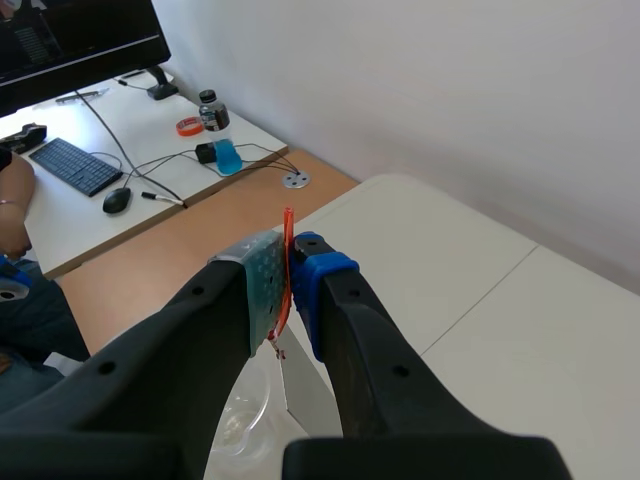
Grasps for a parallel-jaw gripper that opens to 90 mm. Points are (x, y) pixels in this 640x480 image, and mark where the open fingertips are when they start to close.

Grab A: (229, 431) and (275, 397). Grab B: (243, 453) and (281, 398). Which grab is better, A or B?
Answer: B

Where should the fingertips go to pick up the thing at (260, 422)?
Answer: [[245, 415], [268, 437]]

